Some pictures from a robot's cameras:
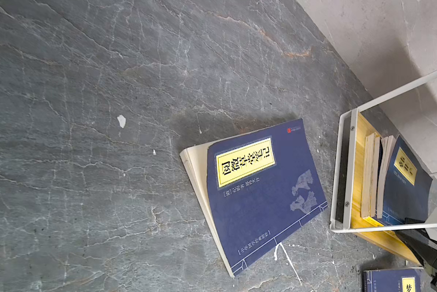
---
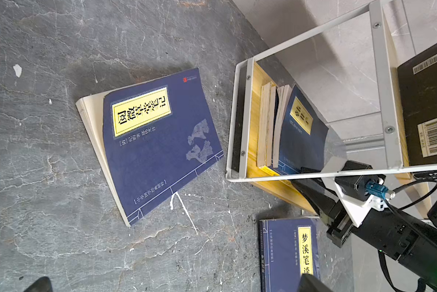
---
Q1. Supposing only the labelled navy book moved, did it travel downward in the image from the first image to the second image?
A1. no

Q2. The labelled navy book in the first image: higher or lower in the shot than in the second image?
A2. lower

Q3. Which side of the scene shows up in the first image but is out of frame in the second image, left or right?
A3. left

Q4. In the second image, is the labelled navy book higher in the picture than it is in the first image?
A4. yes

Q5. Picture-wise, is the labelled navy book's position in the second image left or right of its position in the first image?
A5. left

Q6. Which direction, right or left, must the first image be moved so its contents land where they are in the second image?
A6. left

